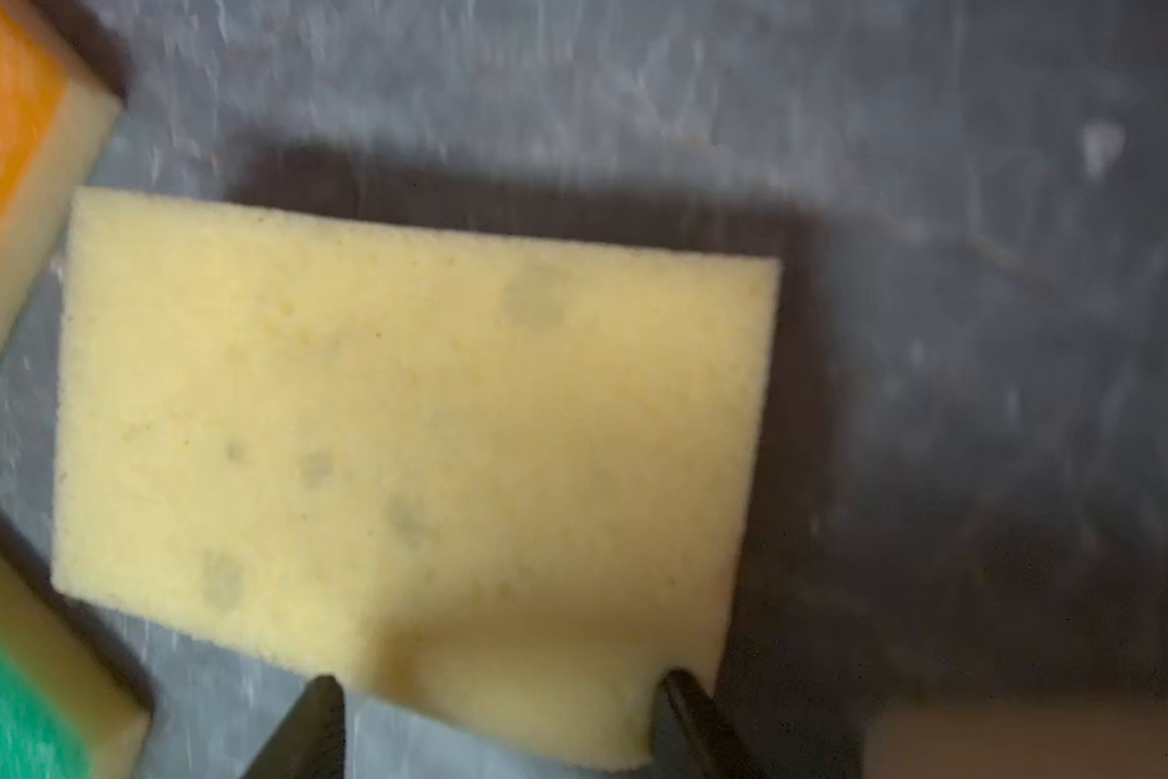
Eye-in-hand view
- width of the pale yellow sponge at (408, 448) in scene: 6 centimetres
